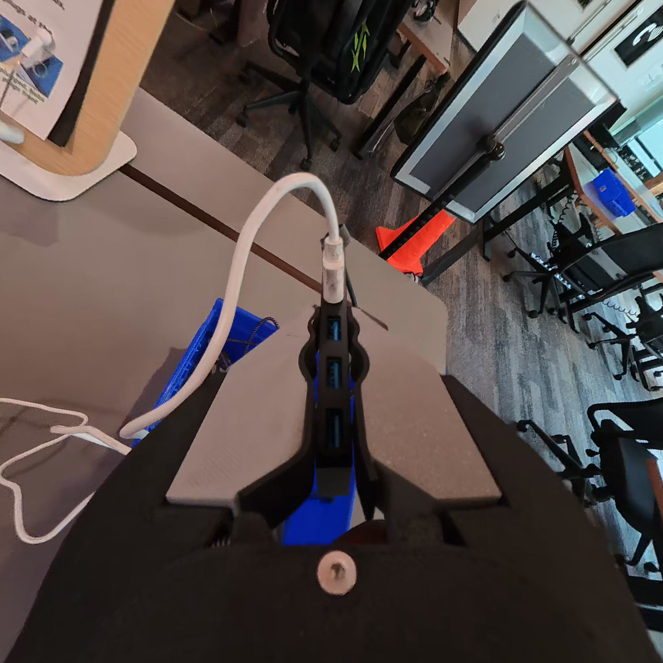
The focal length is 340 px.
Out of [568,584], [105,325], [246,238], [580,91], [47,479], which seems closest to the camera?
[568,584]

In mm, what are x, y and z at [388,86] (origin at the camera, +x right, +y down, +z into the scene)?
(527, -2233, 3143)

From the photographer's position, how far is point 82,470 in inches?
12.70

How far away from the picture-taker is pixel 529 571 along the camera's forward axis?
0.170 ft

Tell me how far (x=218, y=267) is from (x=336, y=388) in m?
0.438

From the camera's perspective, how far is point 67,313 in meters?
0.372

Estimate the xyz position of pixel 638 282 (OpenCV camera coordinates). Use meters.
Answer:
(2.279, -0.361, 2.472)

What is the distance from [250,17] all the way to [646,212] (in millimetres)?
4586

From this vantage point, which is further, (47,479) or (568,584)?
(47,479)

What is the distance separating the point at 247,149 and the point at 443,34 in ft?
4.452

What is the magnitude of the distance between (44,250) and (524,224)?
4.022 metres

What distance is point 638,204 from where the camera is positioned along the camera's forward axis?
11.904 ft

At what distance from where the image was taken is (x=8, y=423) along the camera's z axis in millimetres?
310

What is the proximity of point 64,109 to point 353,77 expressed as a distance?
1.587 metres

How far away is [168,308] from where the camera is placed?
43.4 centimetres

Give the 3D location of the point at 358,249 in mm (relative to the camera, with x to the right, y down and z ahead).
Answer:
(57, -166, 687)

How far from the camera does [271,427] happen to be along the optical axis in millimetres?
78

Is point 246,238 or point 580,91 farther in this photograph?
point 580,91

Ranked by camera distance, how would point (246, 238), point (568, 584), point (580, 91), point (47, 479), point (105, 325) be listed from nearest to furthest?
point (568, 584) → point (246, 238) → point (47, 479) → point (105, 325) → point (580, 91)

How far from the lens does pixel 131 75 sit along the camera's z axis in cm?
29.5

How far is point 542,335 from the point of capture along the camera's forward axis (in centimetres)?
267.2

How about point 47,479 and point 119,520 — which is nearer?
point 119,520

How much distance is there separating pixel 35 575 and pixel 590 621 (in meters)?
0.401
